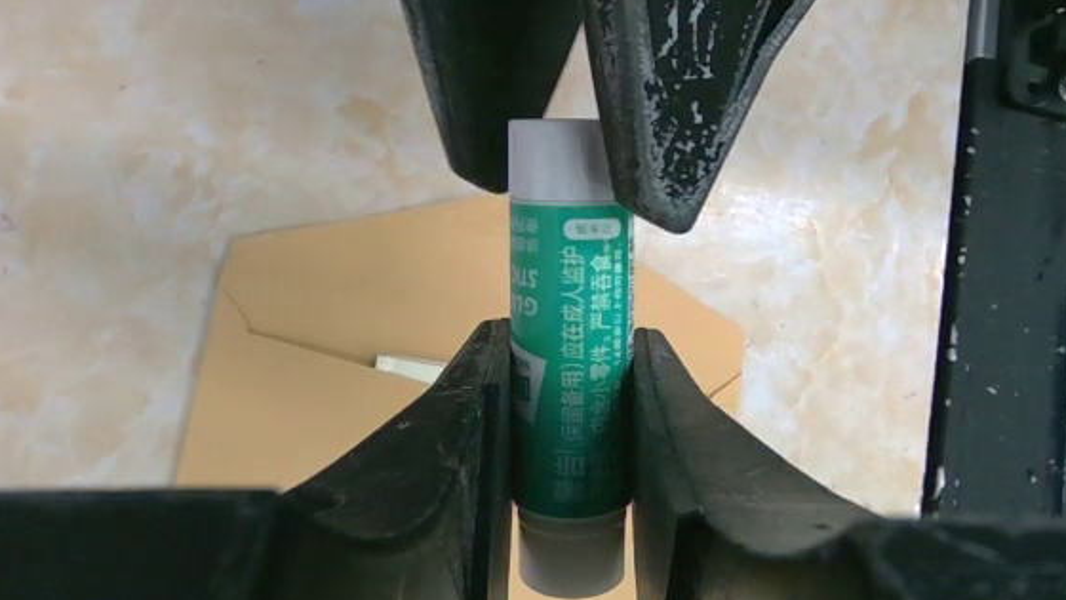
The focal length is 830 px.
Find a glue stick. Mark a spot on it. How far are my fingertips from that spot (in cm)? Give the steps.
Where the fingertips would meet: pixel (571, 351), depth ≈ 14.9 cm
Glue stick: pixel (566, 216), depth ≈ 11.7 cm
Forward = object depth - fingertip depth = 11.7 - 14.9 = -3.2 cm
Right of the fingertips ≈ -0.1 cm
Down from the fingertips ≈ -2.3 cm
Distance = √(forward² + right² + down²) = √((-3.2)² + (-0.1)² + (-2.3)²) = 3.9 cm
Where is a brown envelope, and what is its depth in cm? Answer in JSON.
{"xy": [347, 292], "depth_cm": 33.3}
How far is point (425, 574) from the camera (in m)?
0.061
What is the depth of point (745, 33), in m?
0.111
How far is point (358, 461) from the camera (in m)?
0.086
